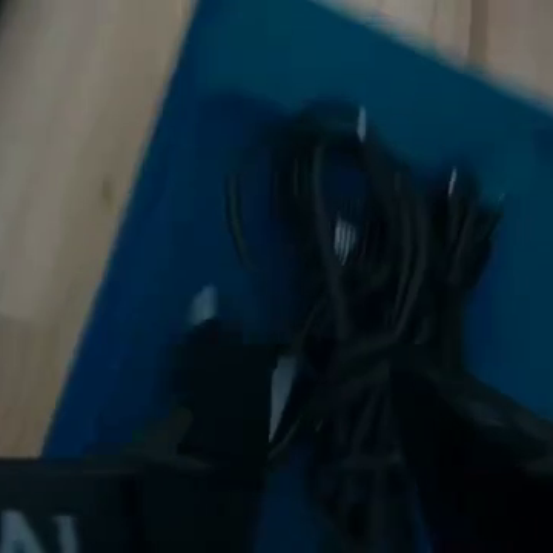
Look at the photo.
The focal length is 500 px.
Along the tool's pointing axis, how far past the tip is the blue bin at (x=280, y=54)?
Around 166 millimeters forward.
Relative to where the hand is now, is the blue bin at (x=280, y=54) left or right?
Left, judging by the image.
The blue bin at (x=280, y=54): does the gripper go up or down in its camera picture to point straight at it?
Up.
